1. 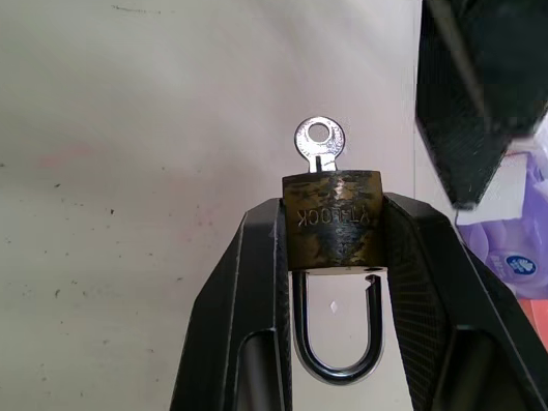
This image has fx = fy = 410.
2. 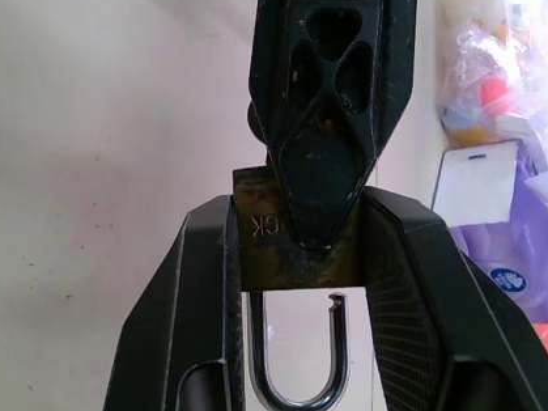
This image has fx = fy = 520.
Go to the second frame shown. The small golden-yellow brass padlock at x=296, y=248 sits 3.6 inches from the camera.
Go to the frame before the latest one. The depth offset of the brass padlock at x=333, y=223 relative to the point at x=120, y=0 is -2.2 inches.
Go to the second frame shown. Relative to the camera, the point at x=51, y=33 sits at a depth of 5.8 inches.
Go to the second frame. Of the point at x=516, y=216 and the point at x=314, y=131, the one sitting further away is the point at x=516, y=216.
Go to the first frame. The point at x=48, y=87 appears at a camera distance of 4.8 inches.
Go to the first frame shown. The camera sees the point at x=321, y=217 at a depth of 3.6 inches.
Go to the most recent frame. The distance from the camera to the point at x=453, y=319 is 2.5 inches.
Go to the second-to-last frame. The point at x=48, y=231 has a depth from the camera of 4.6 inches.
